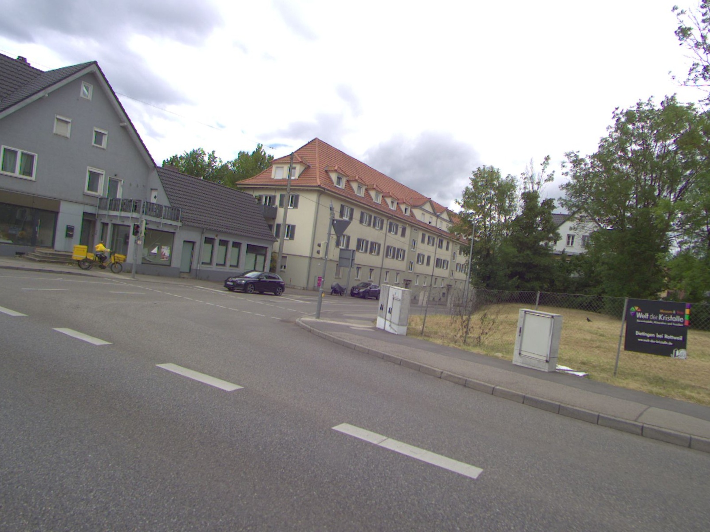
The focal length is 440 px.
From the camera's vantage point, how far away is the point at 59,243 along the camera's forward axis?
89.6ft

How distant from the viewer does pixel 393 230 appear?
178 feet

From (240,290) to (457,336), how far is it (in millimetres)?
17338

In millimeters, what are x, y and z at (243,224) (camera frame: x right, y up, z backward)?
(-8783, 3161, -35012)

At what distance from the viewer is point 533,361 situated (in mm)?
8708

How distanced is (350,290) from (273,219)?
36.0 ft

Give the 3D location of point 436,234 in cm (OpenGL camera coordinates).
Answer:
(1219, 449, -6498)

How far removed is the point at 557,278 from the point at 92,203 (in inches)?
1407

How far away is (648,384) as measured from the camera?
8.08 m

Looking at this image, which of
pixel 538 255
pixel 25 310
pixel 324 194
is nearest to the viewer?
pixel 25 310

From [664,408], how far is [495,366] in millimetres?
2881

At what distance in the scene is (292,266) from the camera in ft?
138

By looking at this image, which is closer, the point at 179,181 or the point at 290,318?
the point at 290,318

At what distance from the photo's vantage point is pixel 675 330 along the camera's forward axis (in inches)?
308

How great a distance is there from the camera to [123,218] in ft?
90.1

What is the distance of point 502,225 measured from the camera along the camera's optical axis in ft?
111

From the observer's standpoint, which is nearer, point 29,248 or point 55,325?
point 55,325

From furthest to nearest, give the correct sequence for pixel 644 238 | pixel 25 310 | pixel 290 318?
pixel 644 238, pixel 290 318, pixel 25 310

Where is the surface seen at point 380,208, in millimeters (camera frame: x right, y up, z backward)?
(2868, 6262, -49858)

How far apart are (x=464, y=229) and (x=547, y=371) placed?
28.6 metres

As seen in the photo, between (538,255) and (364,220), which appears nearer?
(538,255)

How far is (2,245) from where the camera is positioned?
2463cm

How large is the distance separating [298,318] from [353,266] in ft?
83.8
